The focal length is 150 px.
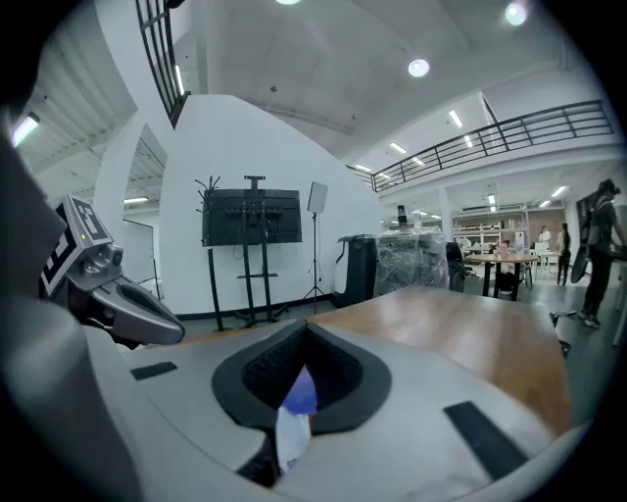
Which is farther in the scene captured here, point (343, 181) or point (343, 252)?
point (343, 181)

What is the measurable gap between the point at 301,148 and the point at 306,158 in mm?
196

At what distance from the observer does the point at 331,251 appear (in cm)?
241.8

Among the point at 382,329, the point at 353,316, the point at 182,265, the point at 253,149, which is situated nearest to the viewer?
the point at 382,329

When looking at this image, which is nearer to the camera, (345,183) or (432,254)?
(432,254)

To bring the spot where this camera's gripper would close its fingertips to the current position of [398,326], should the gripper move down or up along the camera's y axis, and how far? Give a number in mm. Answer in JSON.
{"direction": "down", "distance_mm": 147}

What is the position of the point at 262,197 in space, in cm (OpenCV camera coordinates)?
(-57.2, -60.8, 165.4)

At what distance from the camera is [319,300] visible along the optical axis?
2286 mm

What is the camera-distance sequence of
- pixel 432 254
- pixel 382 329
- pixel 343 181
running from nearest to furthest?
pixel 382 329
pixel 432 254
pixel 343 181

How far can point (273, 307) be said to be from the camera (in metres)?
2.00

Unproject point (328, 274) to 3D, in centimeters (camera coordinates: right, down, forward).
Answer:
(29.8, 41.2, 240.2)

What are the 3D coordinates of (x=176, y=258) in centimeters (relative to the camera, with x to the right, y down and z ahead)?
(-170.6, 11.9, 151.2)

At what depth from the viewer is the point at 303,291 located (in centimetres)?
222.6

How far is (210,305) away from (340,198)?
102.88 inches

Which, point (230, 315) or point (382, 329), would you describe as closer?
point (382, 329)

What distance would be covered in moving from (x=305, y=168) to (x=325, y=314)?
2340mm

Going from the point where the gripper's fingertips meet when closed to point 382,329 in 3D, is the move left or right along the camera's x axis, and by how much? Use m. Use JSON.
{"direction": "right", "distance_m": 0.186}

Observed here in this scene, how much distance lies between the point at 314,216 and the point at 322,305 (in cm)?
130.6

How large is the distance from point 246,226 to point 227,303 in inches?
42.62

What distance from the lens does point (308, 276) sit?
2256 mm

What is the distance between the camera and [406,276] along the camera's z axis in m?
1.06

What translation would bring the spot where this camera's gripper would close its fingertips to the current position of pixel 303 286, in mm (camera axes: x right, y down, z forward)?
(-105, 526, 2118)

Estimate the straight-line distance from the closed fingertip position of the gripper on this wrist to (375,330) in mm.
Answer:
310

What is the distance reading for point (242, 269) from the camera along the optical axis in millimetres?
1849

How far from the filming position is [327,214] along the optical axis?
2383 mm

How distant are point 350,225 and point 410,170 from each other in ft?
12.37

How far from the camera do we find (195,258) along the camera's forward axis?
1.61 m
